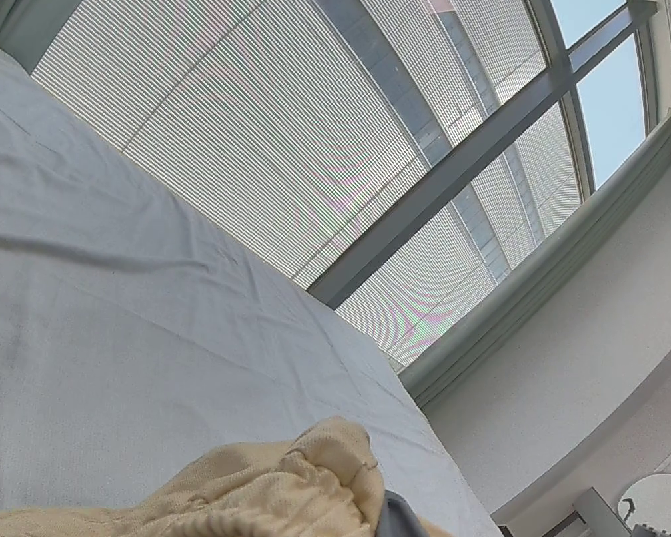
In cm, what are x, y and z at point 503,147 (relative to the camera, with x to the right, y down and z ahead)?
(74.2, -56.0, 142.4)

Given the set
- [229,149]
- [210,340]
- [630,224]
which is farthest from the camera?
[630,224]

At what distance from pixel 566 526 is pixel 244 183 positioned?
2580 mm

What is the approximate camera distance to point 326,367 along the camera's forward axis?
2.881ft

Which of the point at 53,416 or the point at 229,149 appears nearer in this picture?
the point at 53,416

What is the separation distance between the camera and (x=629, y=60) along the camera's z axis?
1536 millimetres

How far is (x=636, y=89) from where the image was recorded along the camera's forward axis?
1663mm

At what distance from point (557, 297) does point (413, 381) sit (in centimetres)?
108.8

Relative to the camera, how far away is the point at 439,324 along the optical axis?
1870 mm

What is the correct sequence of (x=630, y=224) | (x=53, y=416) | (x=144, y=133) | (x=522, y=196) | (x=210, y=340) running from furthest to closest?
(x=630, y=224)
(x=522, y=196)
(x=144, y=133)
(x=210, y=340)
(x=53, y=416)

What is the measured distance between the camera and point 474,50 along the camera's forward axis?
1.289 meters

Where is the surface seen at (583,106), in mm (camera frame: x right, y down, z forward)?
(1341, -941, 1562)

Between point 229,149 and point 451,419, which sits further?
point 451,419

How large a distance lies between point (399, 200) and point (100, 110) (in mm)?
1191

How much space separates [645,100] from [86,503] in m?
3.077

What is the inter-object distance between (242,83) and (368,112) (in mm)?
480

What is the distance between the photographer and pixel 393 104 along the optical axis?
1.296 m

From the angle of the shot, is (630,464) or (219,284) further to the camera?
(630,464)

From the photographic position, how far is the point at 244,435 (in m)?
0.428

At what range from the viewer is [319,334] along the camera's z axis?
1046 millimetres

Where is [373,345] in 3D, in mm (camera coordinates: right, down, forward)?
(176, 355, 1567)

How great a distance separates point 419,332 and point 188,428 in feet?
5.320

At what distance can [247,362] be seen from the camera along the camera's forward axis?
592 mm
